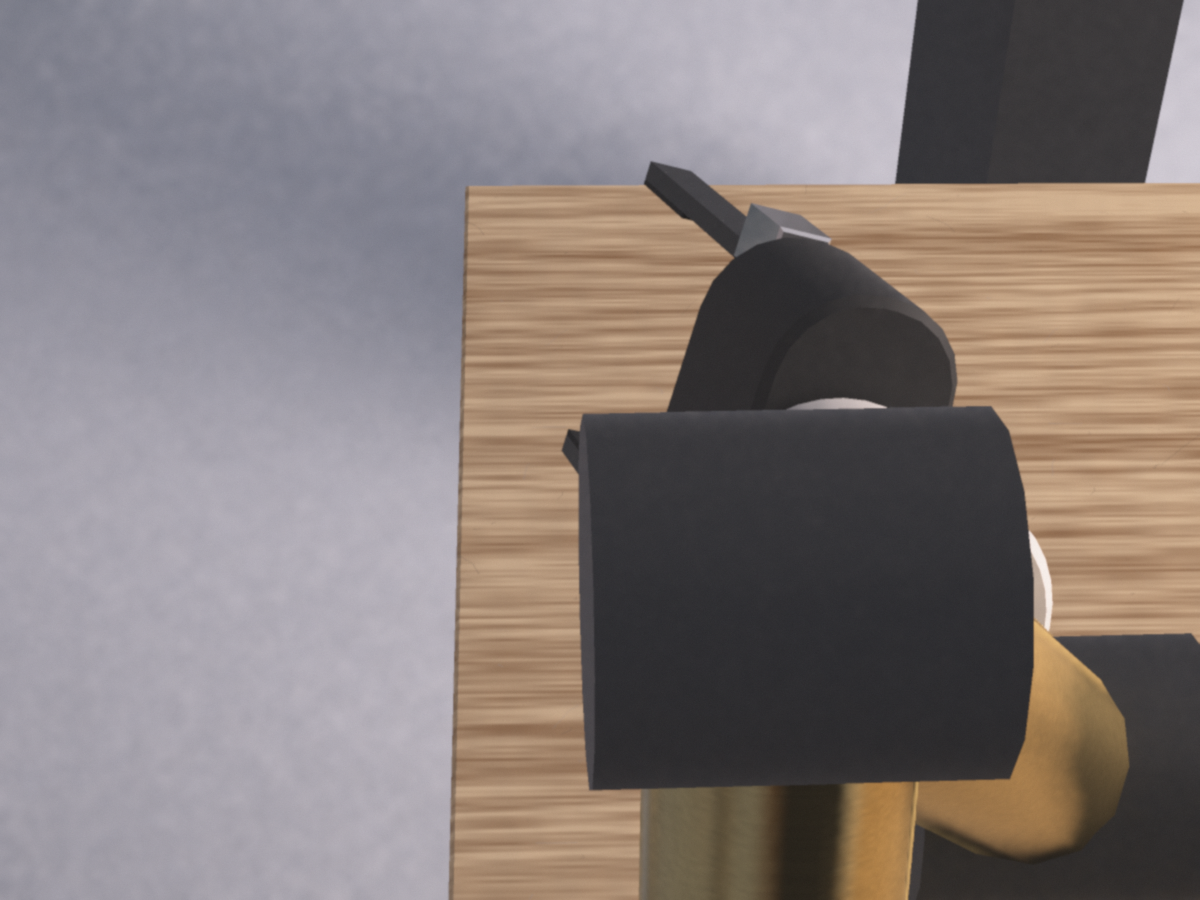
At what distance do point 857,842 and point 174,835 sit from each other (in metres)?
1.484

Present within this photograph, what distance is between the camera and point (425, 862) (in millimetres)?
1770

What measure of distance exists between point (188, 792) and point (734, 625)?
153.7cm

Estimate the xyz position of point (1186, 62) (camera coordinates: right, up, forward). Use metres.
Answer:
(0.642, 0.424, 2.582)

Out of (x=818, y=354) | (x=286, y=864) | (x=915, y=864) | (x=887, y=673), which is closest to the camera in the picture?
(x=887, y=673)

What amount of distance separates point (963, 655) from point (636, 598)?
47 mm

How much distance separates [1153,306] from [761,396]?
1.903ft

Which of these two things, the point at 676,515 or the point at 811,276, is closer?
the point at 676,515

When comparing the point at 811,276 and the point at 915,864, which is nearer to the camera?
the point at 915,864

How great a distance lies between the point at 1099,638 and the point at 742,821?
166 millimetres

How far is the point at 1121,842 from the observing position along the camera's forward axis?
479mm

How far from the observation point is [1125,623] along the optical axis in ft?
3.244

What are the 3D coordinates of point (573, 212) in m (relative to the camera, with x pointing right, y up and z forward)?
(-0.013, 0.120, 1.192)

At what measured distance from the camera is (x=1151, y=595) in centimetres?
100.1

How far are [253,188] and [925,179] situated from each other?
719 millimetres

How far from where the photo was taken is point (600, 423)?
35.5 centimetres

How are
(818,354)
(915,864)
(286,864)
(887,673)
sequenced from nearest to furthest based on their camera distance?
(887,673) < (915,864) < (818,354) < (286,864)

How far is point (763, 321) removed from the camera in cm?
62.2

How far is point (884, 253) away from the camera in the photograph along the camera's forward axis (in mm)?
1172

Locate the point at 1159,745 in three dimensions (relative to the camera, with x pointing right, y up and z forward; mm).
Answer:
(113, -60, 479)

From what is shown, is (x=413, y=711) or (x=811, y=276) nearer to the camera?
(x=811, y=276)

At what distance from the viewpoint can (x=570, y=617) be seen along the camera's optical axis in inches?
38.83

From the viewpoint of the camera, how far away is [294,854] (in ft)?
5.818
